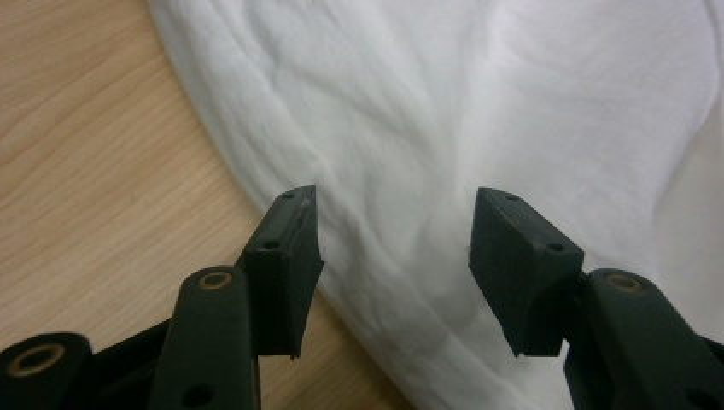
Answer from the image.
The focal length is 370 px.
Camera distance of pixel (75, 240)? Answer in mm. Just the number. 145
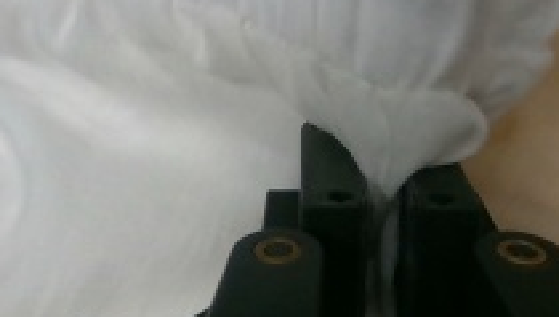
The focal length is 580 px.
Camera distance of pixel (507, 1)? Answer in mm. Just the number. 108
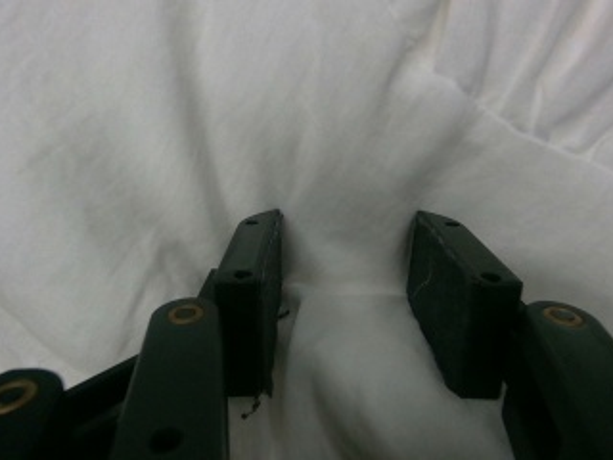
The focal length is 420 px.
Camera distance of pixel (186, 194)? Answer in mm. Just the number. 131
